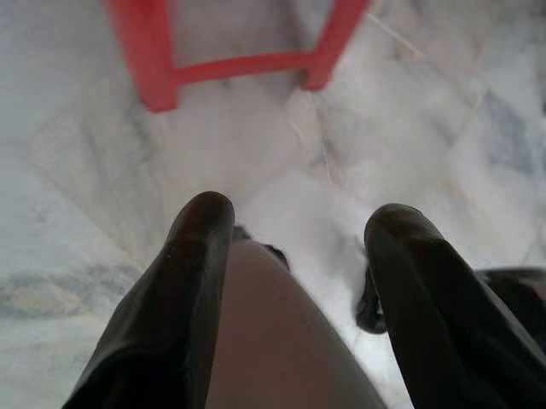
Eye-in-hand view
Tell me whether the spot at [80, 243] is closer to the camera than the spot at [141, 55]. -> No
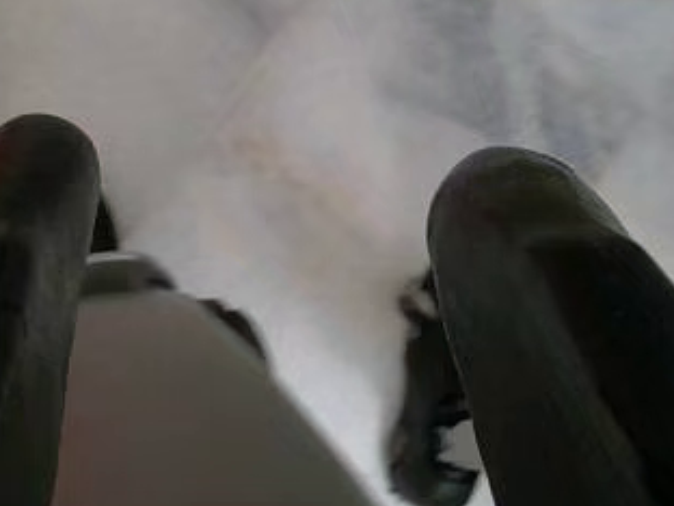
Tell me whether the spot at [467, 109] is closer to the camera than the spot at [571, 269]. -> No
